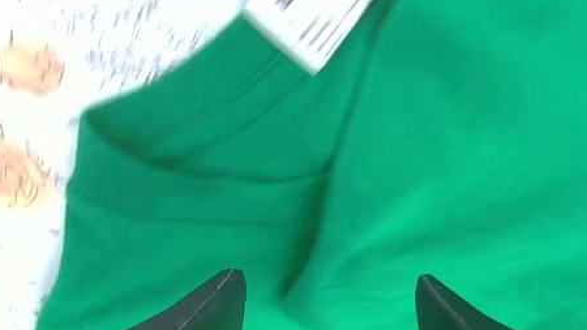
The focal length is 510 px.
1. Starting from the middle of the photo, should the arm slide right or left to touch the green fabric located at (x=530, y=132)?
right
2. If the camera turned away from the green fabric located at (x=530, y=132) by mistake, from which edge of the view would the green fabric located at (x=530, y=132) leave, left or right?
right
